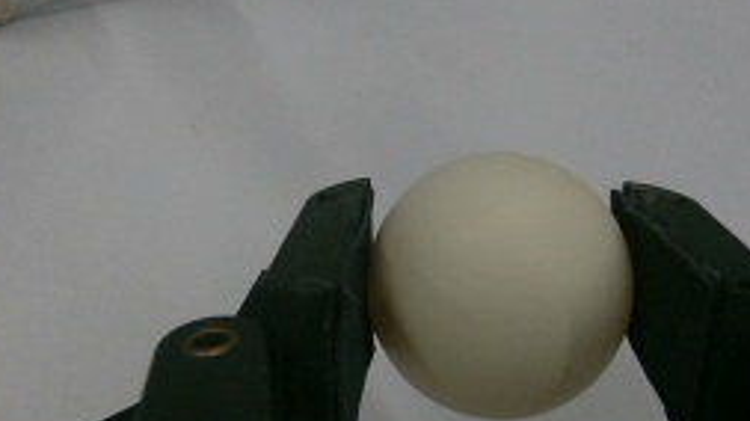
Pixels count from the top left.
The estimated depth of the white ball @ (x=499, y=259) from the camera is 7.8 cm.
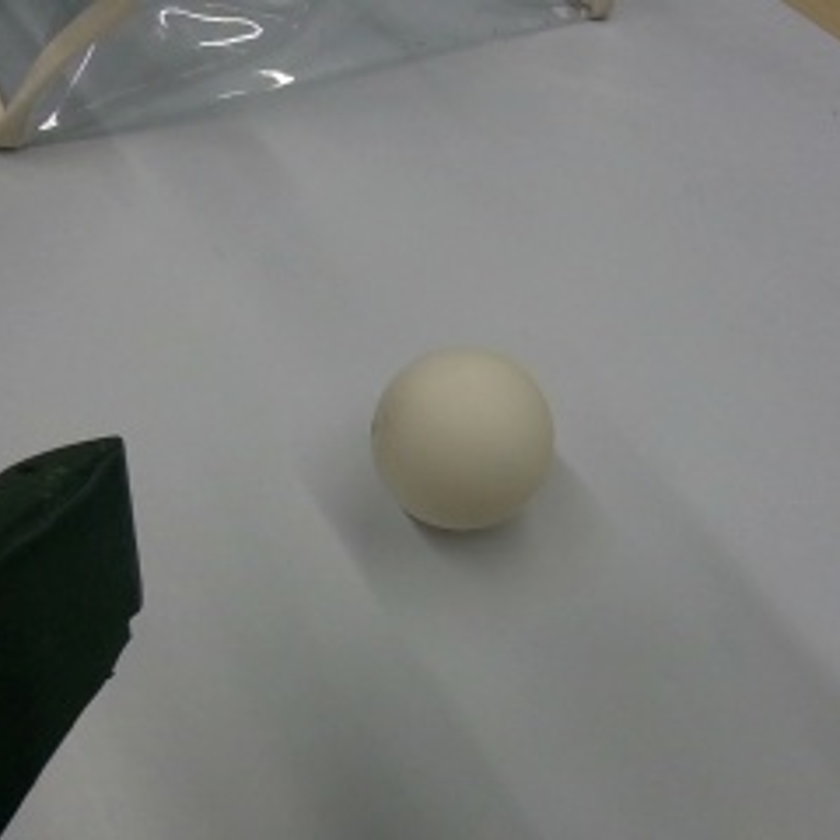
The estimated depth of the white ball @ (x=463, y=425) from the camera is 14.9 cm.
